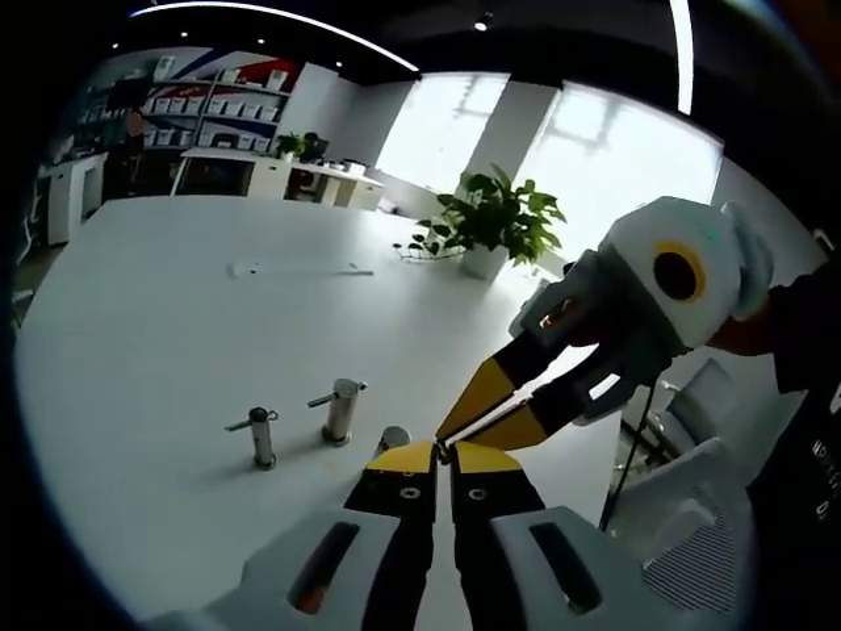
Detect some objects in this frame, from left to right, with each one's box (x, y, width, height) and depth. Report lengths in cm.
white desk: [172, 147, 212, 63], 208.1 cm
silver metal cylinder: [250, 408, 26, 61], 15.9 cm
green potted plant: [277, 134, 29, 28], 237.7 cm
silver metal cylinder: [322, 379, 45, 67], 21.1 cm
silver metal cylinder: [373, 426, 38, 31], 17.6 cm
green potted plant: [406, 164, 160, 116], 76.6 cm

